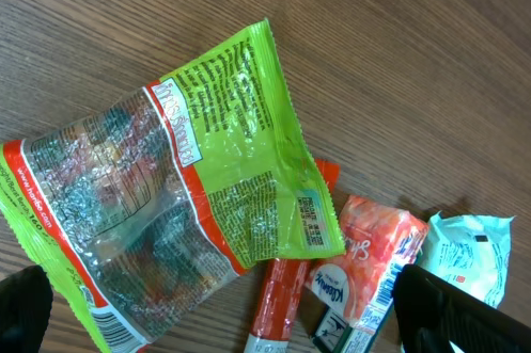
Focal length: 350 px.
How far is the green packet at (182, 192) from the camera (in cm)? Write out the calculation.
Physical size ≈ 15.5 cm
Edge pixels: (33, 259), (301, 139)
Apparent size = √((301 − 33)² + (259 − 139)²) = 294 px
Depth = focal length × physical size / apparent size = 350 × 15.5 / 294 = 18.5 cm
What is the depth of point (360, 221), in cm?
21.9
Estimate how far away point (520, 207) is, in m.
0.308
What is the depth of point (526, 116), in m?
0.295
